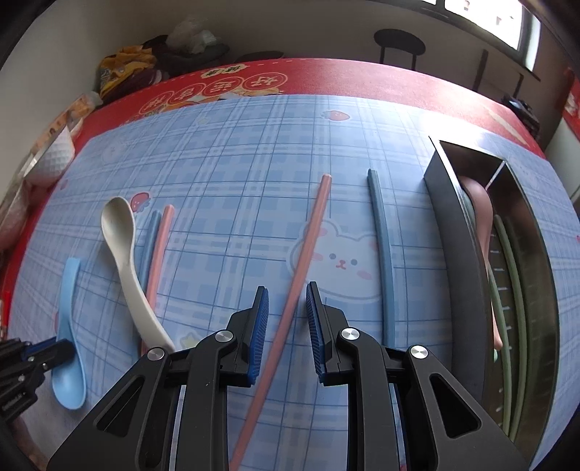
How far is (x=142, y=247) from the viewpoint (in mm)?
154

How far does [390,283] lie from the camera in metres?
0.12

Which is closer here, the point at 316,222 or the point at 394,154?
the point at 316,222

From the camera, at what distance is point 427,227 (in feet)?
0.46

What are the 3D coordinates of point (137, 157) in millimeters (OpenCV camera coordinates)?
(-184, -104, 220)

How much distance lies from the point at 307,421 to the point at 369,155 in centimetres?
20.3

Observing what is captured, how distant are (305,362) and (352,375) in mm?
54

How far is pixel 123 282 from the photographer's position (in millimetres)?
120

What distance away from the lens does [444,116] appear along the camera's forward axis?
0.708 ft

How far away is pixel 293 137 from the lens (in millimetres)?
199

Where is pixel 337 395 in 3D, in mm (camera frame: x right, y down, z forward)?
(28, 83, 97)

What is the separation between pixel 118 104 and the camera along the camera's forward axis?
383mm

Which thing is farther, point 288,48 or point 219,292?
point 288,48

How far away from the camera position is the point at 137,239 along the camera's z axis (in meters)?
0.16

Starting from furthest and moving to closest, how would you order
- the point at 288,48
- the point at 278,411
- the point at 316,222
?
the point at 288,48 → the point at 316,222 → the point at 278,411

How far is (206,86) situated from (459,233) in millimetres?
412

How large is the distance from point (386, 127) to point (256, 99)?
16.7cm

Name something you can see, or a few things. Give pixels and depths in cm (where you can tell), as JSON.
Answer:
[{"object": "tray", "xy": [460, 253], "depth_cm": 10.5}, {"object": "blue spoon", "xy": [69, 326]}, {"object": "beige spoon", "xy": [123, 246], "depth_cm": 14.3}, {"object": "pink spoon", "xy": [484, 221]}]
